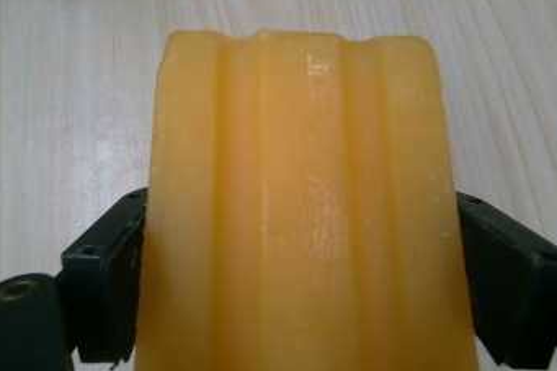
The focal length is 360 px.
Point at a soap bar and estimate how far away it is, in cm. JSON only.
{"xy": [303, 280], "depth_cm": 7.3}
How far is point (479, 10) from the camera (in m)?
0.193
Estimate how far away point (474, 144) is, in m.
0.175
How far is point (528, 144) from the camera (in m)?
0.176
